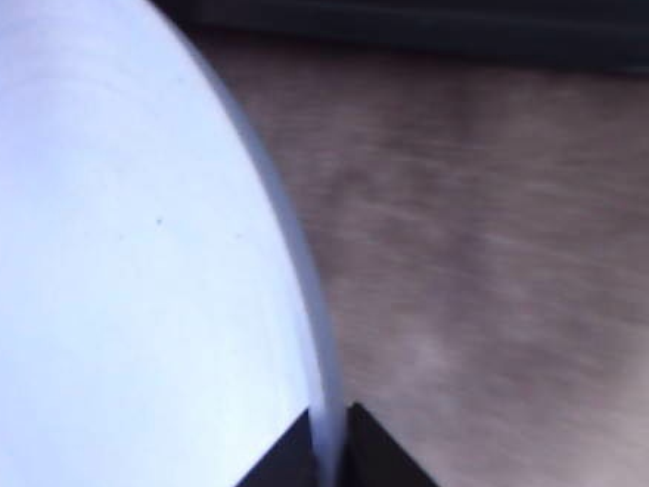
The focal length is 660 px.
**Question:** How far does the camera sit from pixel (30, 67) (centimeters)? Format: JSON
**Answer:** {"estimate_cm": 15.9}

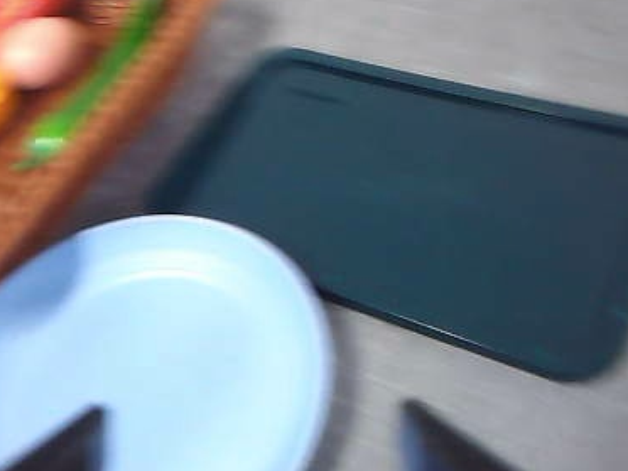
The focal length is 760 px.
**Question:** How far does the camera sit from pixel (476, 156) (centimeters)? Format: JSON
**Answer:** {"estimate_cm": 42.5}

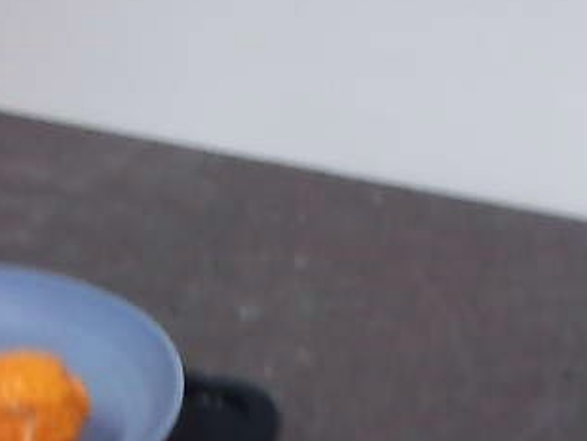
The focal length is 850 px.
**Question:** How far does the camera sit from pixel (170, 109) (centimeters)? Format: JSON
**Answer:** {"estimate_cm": 74.0}

